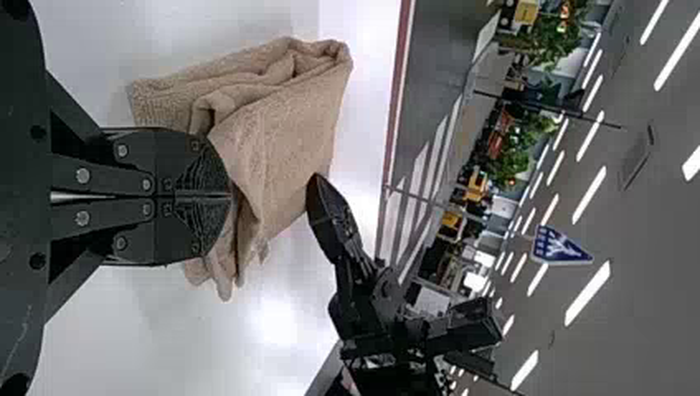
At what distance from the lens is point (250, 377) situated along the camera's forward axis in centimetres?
48.2

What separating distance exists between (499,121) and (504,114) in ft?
0.667

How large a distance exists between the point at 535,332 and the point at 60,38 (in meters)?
7.122

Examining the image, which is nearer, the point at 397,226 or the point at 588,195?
the point at 397,226

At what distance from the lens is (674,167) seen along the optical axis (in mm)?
3743

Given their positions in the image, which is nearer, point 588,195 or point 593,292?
point 593,292

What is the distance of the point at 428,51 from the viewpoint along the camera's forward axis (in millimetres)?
3539

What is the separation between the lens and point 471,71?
19.263 ft

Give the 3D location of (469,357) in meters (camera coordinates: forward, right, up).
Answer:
(4.836, 1.625, -2.191)

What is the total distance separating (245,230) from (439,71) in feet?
14.173

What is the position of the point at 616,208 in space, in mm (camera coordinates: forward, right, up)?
(4807, 3617, -167)

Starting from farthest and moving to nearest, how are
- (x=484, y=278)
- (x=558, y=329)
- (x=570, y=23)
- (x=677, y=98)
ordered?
1. (x=484, y=278)
2. (x=570, y=23)
3. (x=558, y=329)
4. (x=677, y=98)

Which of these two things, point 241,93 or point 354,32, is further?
point 354,32

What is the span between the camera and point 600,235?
5.008 metres

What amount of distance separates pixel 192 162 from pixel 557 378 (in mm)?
5928

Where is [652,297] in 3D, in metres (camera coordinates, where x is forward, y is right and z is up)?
(3.371, 2.884, -0.968)

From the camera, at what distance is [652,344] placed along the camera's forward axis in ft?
10.446

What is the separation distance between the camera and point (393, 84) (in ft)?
9.911

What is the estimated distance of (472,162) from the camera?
365.49 inches

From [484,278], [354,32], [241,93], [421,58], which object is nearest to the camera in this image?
[241,93]

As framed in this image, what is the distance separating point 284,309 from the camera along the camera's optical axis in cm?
51.1

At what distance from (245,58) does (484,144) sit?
979.0 cm

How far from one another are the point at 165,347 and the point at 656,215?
488.7 centimetres
